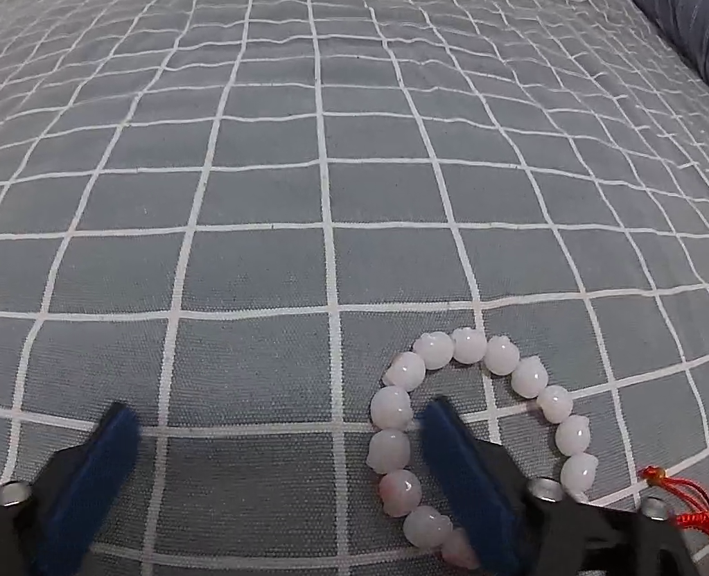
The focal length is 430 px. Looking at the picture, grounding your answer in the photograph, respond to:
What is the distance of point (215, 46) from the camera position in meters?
0.241

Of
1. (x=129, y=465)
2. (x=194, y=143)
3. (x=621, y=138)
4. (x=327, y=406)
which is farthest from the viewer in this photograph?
(x=621, y=138)

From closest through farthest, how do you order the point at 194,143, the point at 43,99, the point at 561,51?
the point at 194,143 < the point at 43,99 < the point at 561,51

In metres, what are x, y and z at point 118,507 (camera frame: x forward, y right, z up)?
(0.087, -0.059, -0.058)

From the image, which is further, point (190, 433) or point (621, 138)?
point (621, 138)

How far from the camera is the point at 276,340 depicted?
12.3 cm

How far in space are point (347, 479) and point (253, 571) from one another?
1.33 inches

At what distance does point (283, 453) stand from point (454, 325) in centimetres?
6.6

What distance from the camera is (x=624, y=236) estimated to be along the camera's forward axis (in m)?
0.178

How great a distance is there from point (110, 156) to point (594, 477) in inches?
8.97

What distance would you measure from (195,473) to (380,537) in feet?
0.165

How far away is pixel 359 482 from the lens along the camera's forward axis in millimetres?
101

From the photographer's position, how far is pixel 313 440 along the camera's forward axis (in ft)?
0.349

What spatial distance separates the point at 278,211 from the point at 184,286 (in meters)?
0.046

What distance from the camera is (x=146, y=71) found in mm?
217

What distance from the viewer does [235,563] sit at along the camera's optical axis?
8.5 cm

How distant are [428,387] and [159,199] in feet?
0.394

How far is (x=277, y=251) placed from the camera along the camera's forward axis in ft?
0.469

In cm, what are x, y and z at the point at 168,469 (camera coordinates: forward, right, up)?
(9.6, -4.7, -4.8)

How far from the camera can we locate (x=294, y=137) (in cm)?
18.4

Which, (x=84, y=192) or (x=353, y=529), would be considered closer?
(x=353, y=529)

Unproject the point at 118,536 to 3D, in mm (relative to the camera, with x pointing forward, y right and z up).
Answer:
(83, -57, -64)

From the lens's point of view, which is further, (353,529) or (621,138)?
(621,138)
